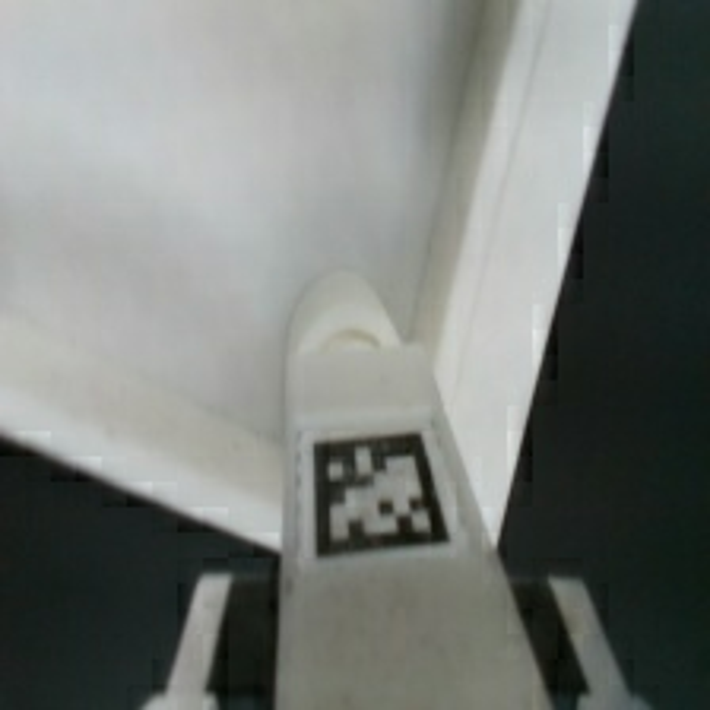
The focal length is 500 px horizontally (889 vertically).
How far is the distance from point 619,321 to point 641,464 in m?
0.032

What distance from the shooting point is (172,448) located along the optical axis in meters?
0.129

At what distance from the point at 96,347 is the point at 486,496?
0.114 m

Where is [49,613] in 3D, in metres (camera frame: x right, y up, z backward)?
(-0.096, -0.046, -0.156)

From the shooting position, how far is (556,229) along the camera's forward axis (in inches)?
5.09

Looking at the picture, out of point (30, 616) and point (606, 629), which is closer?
point (30, 616)

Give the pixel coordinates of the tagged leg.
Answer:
(375,477)

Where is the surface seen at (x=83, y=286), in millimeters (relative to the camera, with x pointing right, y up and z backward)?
(-78, 10, -142)

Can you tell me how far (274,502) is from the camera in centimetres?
13.2

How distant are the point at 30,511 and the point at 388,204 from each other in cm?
11.9

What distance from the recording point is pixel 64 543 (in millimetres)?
153

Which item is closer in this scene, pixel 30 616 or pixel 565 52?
pixel 565 52

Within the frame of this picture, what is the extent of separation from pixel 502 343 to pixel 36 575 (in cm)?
14.4

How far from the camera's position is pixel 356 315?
129 millimetres

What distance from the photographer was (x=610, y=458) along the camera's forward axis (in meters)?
0.173

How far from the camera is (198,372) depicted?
0.150 metres

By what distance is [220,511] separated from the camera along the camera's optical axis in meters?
0.129
